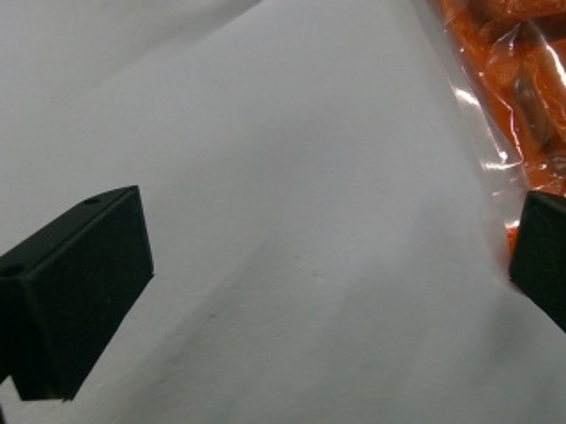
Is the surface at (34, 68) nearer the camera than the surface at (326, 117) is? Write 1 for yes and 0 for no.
0
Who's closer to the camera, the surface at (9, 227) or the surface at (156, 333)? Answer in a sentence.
Of the surface at (9, 227) and the surface at (156, 333), the shallower in depth is the surface at (156, 333).
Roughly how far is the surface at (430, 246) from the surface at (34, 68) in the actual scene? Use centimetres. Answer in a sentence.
The surface at (430, 246) and the surface at (34, 68) sit about 19.7 cm from each other.
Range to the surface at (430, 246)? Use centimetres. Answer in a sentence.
In this image, the depth of the surface at (430, 246) is roughly 12.6 cm.
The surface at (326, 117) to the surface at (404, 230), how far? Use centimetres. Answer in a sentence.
Measured in 3D, the distance from the surface at (326, 117) to the surface at (404, 230) is 5.8 cm.
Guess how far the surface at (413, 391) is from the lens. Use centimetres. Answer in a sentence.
The estimated depth of the surface at (413, 391) from the camera is 10.7 cm.
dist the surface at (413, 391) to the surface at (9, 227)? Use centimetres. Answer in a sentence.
distance from the surface at (413, 391) to the surface at (9, 227) is roughly 15.1 cm
